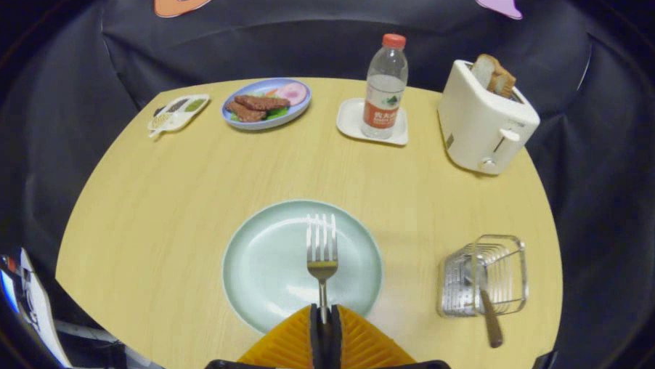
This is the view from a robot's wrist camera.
which nearer the point at [185, 200] or the point at [165, 123]:
the point at [185, 200]
which nearer the point at [314, 91] or the point at [317, 216]:
the point at [317, 216]
which nearer the point at [190, 111] or the point at [359, 227]:
the point at [359, 227]
